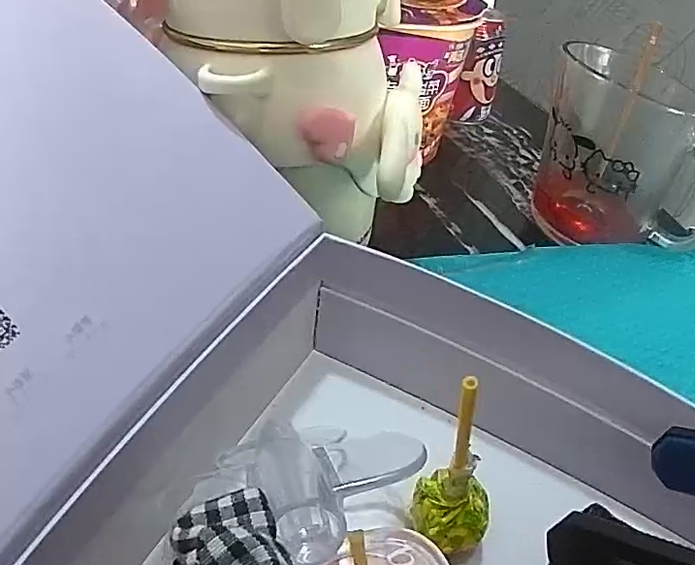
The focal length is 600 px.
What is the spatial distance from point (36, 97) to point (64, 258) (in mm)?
54

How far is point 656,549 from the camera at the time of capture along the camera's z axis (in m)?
0.119

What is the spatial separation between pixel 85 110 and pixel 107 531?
119 millimetres

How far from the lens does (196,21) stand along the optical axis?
190 millimetres

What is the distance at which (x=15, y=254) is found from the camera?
129mm

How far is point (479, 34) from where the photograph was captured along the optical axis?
0.401 m

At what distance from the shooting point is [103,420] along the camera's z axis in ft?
0.418

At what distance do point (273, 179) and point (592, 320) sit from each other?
160 millimetres

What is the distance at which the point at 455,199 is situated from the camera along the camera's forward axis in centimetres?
35.8

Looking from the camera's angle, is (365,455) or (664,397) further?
(365,455)

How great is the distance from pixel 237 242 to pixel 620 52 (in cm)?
27.8

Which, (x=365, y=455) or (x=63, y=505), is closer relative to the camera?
(x=63, y=505)

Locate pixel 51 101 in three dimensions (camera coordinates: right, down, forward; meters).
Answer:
(-0.081, -0.057, 0.152)

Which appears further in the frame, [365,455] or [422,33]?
[422,33]

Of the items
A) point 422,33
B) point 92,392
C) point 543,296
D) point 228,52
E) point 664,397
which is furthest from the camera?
point 422,33

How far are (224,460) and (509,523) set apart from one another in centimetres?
9.8

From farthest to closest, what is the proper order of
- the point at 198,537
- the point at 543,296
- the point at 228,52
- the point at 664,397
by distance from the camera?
the point at 543,296, the point at 228,52, the point at 664,397, the point at 198,537

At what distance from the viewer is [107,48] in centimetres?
17.3

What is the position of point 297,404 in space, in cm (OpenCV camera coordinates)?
(-1.8, 4.4, 21.0)

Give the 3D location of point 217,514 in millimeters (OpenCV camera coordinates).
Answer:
(-25, 45, 107)

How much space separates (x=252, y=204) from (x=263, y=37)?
0.061m

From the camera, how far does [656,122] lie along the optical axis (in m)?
0.261

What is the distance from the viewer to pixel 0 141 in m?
0.138
